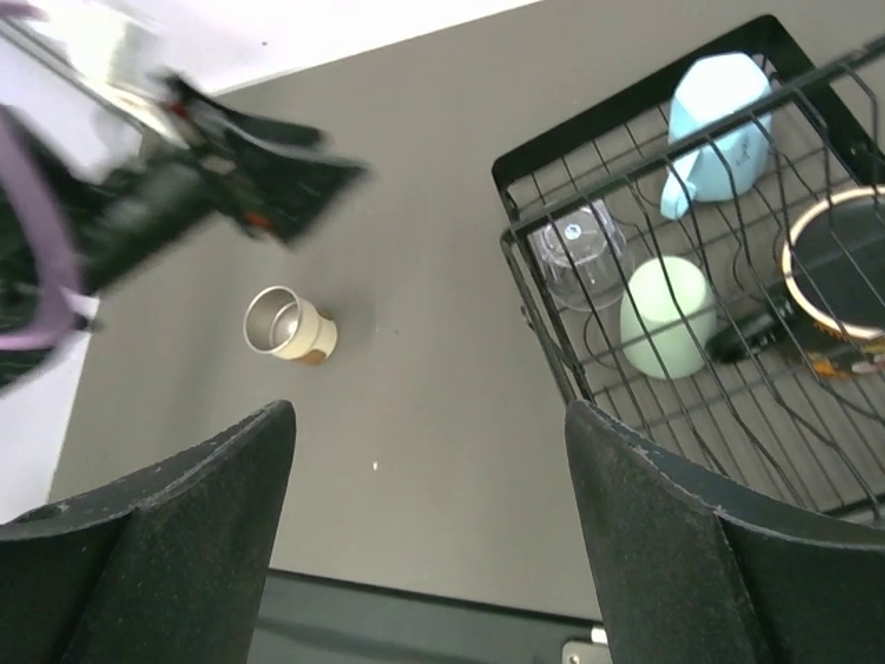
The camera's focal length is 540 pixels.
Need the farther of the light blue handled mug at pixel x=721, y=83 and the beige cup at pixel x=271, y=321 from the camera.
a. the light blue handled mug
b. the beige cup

b

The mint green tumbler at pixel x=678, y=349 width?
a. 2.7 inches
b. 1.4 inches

a

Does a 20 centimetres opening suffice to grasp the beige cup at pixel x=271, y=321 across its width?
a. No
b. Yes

b

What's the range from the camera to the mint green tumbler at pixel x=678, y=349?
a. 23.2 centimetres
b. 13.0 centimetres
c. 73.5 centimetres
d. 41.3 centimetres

d

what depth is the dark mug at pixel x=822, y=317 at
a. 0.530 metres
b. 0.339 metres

b

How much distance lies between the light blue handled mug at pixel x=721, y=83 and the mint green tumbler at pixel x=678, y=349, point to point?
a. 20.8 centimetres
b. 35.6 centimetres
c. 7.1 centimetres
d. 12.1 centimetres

a

